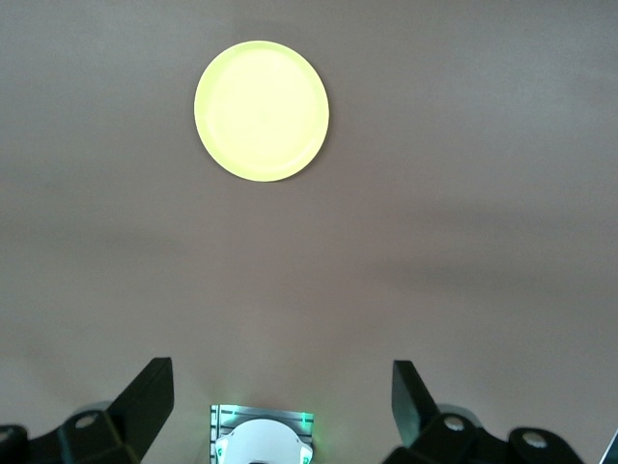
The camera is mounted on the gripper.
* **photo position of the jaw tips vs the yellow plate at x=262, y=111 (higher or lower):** Lower.
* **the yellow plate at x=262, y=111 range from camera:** 0.52 m.
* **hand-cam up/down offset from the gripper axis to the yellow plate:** Up 0.19 m.
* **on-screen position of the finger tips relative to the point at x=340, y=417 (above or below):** Above.
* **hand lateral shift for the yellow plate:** Left 0.05 m.
